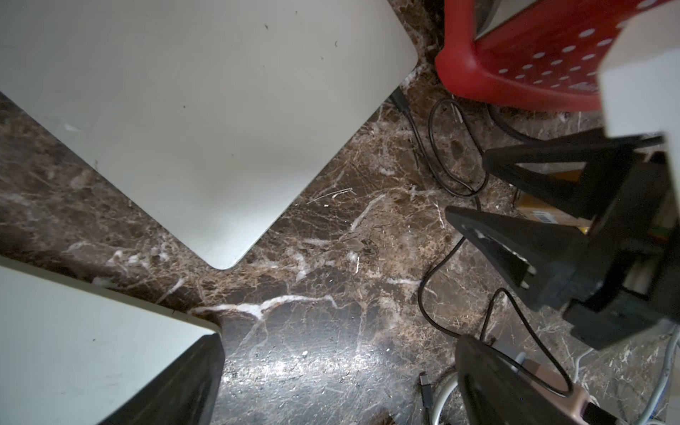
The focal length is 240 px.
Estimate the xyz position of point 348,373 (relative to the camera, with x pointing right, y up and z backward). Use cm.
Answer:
(0.6, -12.5, -19.8)

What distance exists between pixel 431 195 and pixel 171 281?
0.211 metres

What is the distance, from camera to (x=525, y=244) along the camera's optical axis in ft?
0.412

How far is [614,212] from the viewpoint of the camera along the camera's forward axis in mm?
110

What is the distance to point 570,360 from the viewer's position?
1.077 feet

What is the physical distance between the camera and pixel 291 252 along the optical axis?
17.5 centimetres

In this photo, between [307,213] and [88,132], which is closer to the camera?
[88,132]

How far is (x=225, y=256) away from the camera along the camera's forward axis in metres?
0.146

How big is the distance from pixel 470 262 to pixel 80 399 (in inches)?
11.78

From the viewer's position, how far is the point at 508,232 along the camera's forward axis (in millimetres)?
135

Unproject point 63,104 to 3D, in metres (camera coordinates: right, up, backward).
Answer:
(-0.137, 0.050, -0.115)

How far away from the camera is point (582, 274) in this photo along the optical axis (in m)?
0.107

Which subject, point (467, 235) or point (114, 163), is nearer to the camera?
point (114, 163)

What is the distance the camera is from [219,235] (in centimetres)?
14.4

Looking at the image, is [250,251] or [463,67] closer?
[250,251]

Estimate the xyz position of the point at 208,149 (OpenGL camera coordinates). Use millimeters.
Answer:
(-78, 35, -139)

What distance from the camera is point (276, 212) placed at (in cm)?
15.7

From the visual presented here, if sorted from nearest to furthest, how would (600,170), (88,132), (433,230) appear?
1. (88,132)
2. (600,170)
3. (433,230)

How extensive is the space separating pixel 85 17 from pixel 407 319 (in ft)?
0.920

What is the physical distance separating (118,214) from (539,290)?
0.246m

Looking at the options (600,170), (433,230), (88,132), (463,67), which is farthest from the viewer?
(433,230)

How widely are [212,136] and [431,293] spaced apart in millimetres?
216

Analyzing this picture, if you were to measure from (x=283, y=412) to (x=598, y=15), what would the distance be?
304 millimetres
